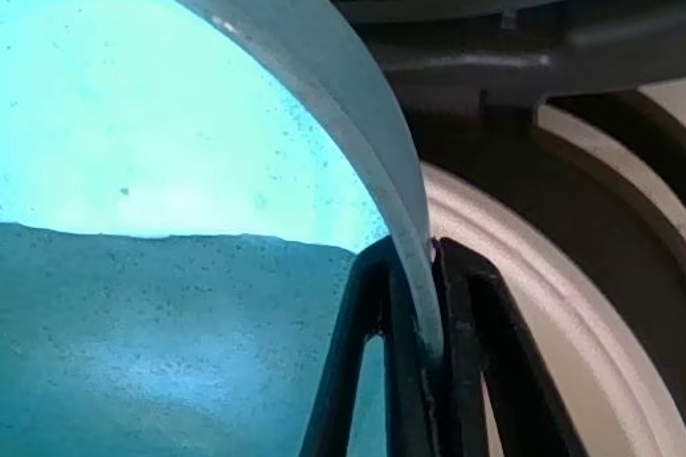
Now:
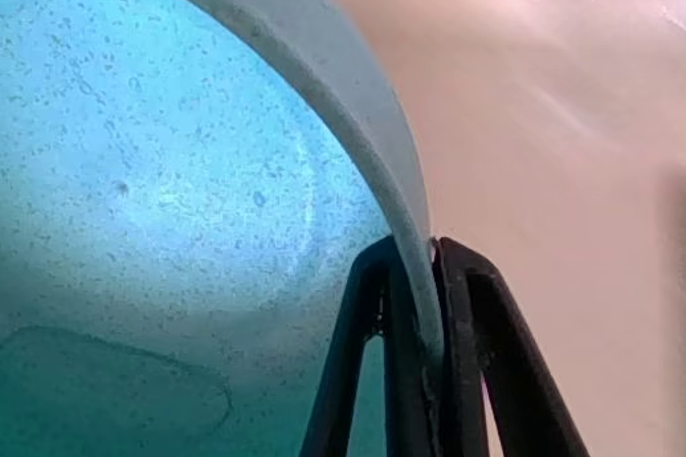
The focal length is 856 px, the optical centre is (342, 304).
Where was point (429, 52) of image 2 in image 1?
out of view
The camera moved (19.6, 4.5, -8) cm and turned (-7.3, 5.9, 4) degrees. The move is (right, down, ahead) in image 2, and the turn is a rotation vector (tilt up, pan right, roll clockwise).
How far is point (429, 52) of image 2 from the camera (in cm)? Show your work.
Same point in image 1: out of view, so can't triangulate
Depth ≈ 47.6 cm
